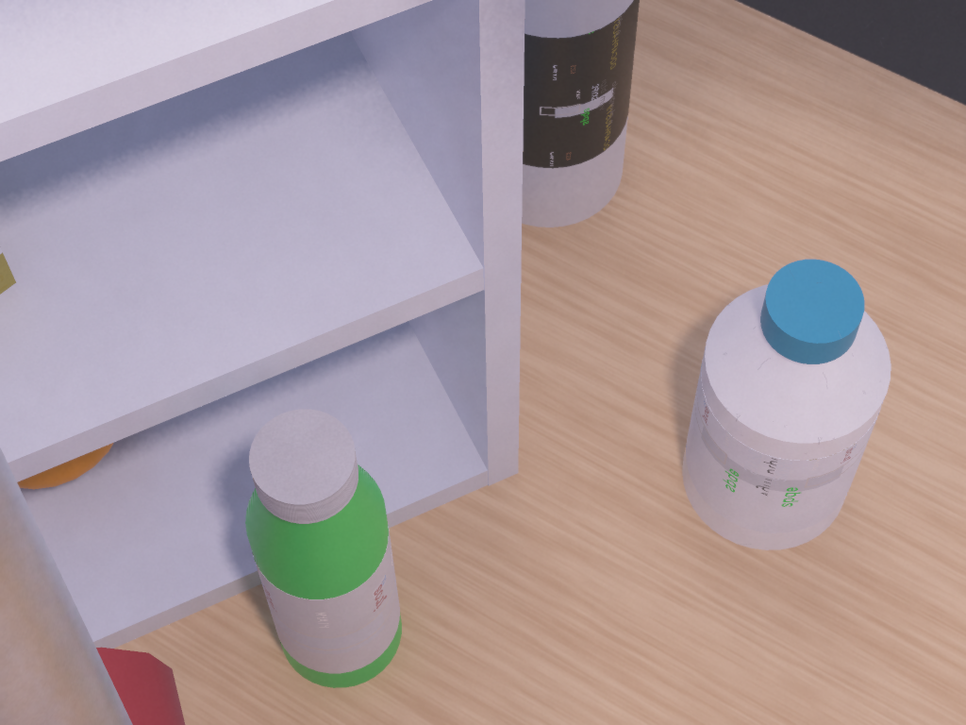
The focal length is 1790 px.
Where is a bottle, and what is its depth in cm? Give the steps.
Location: (785, 407)
Endpoints: (700, 371), (870, 435)
Span in pixels = sqrt((870 - 700)**2 + (435 - 371)**2) = 182 px
Physical span ~ 5.8 cm
Depth = focal length * physical span / span in pixels = 1790 * 5.8 / 182 = 57.0 cm
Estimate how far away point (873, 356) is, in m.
0.564
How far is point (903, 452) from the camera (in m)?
0.653
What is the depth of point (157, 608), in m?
0.613
